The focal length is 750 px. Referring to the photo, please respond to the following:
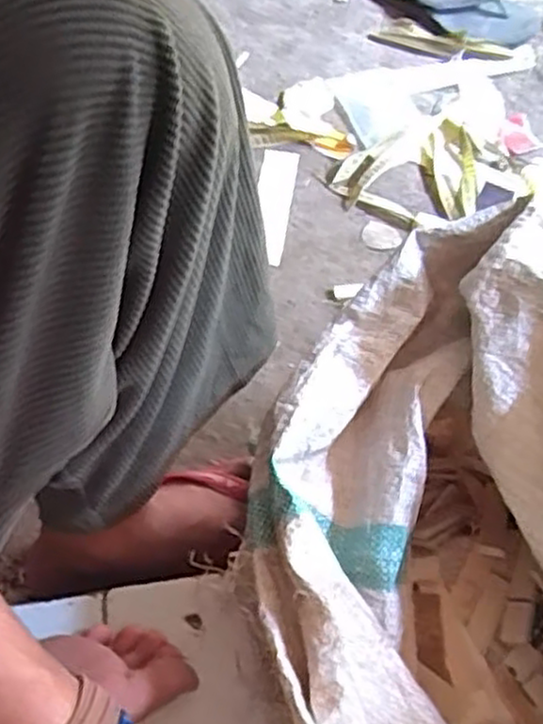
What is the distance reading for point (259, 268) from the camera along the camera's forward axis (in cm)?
47.4

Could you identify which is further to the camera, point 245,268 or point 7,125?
point 245,268

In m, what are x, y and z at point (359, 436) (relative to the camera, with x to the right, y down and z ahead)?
(0.060, 0.050, 0.513)

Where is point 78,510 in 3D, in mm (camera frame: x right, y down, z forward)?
(-127, 97, 500)

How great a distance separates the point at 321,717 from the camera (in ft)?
1.312

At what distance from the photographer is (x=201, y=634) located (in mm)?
528

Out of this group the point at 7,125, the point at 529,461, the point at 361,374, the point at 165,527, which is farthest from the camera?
the point at 165,527

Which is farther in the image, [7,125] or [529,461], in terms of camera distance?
[529,461]

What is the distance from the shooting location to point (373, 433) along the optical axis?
0.502 m

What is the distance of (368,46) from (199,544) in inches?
30.99

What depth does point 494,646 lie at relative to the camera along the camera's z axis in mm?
519

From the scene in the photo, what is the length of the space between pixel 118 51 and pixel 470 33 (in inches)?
37.11

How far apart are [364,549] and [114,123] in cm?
30.4

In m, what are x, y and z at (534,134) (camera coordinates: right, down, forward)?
(0.347, -0.301, 0.983)

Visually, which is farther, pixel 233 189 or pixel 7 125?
pixel 233 189

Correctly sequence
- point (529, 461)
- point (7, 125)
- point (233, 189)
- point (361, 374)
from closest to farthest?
point (7, 125)
point (233, 189)
point (529, 461)
point (361, 374)

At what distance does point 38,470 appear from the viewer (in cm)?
34.2

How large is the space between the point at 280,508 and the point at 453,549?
0.187 m

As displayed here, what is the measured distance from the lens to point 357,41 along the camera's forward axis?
107.2 centimetres

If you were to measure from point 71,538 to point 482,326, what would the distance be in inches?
12.85

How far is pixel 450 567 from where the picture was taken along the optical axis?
1.841 feet

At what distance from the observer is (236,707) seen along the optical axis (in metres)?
0.506

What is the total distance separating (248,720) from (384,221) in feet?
1.968
